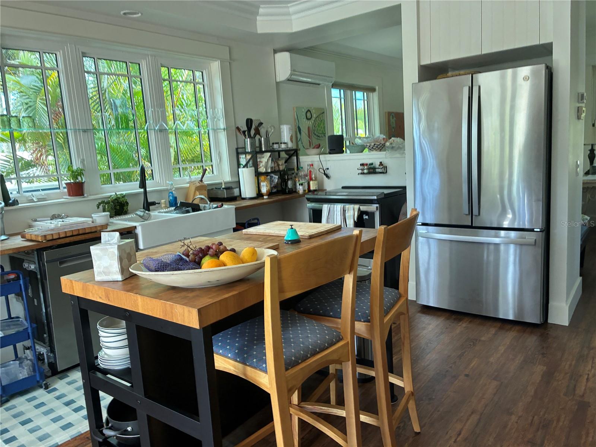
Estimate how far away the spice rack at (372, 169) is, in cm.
454.6
